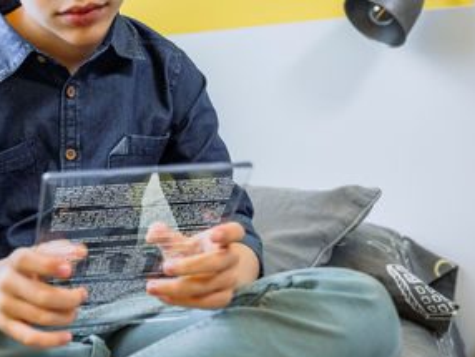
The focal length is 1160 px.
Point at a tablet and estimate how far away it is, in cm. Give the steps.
Location: (127, 229)
Edge pixels: (48, 281), (249, 163)
Apparent size = sqrt((249 - 48)^2 + (281 - 163)^2) = 233 px
Physical size: about 24.0 cm
Depth = focal length * physical size / apparent size = 1160 * 24.0 / 233 = 119.5 cm
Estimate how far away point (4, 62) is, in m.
1.556
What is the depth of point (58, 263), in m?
1.160
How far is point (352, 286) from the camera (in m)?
1.327
